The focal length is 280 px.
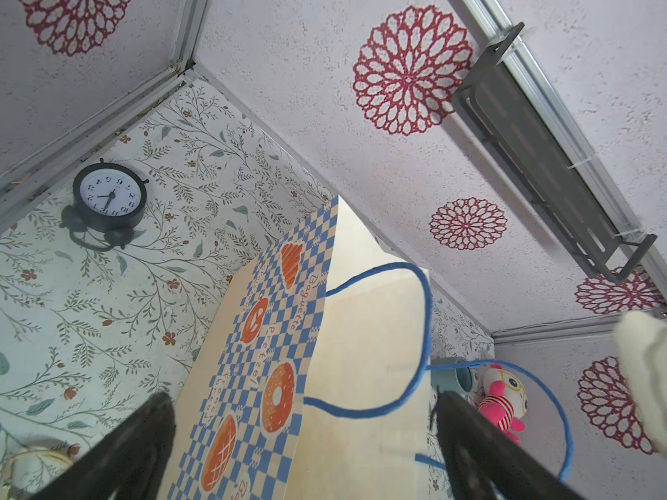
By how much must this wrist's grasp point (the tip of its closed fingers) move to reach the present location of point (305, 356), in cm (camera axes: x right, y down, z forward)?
(-1.1, 1.9, 9.9)

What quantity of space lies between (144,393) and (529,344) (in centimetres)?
105.5

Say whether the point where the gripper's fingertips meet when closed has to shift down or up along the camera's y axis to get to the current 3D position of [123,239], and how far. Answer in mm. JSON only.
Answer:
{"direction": "up", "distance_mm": 64}

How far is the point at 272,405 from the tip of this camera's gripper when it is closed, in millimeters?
119

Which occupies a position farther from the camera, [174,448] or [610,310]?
[610,310]

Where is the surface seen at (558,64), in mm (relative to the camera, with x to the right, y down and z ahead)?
(344, -268, 466)

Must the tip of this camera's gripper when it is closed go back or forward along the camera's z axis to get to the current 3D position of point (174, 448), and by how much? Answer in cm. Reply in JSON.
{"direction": "forward", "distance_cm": 19.8}

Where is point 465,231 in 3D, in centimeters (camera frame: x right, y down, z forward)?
(33.1, -4.4, 75.0)

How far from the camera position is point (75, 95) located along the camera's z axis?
0.39 metres

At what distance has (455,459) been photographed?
0.08 meters

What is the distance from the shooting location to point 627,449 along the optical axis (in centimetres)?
68.9

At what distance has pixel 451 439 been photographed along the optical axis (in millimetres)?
81

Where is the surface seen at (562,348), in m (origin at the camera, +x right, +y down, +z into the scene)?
(0.656, 0.268, 0.878)

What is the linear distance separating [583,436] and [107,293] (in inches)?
41.80

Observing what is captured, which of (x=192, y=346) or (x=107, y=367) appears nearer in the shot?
(x=107, y=367)

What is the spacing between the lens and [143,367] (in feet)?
1.15

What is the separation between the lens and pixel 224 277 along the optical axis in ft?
1.51

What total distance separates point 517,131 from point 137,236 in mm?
623

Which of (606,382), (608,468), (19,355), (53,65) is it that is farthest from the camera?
(606,382)

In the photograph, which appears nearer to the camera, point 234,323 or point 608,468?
point 234,323

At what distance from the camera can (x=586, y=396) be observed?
2.574 feet

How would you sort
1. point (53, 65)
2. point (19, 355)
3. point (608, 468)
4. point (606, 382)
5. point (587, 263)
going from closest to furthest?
point (19, 355), point (53, 65), point (587, 263), point (608, 468), point (606, 382)

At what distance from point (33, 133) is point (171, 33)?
29.8 cm

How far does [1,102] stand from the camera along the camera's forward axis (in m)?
0.29

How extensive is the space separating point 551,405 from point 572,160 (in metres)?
0.64

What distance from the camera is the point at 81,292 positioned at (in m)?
0.33

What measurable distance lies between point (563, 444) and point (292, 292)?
0.90m
